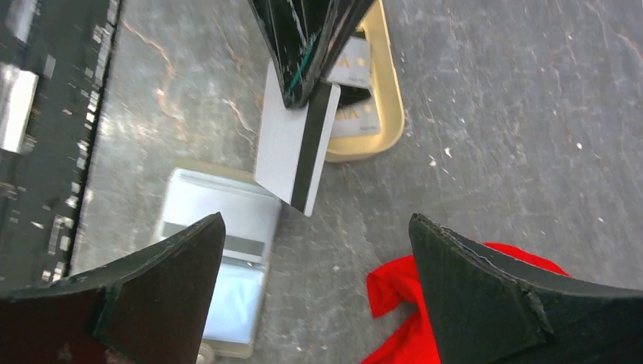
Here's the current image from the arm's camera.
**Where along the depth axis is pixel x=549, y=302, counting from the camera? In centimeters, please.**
6 centimeters

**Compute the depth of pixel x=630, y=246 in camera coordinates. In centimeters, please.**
42 centimeters

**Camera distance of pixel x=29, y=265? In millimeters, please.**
256 millimeters

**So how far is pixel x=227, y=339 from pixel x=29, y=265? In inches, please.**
7 inches

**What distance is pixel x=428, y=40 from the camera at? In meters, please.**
0.39 meters

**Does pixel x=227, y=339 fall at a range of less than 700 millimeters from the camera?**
Yes

